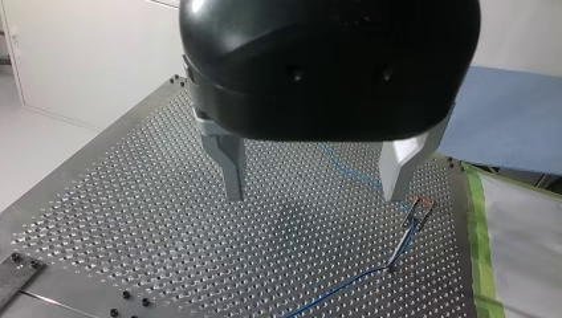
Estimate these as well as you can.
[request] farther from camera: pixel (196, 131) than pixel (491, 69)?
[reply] Nope.
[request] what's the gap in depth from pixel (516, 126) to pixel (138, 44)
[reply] 0.411 meters.
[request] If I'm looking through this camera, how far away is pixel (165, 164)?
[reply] 0.815 meters.
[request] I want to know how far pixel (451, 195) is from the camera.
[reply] 0.934 meters.
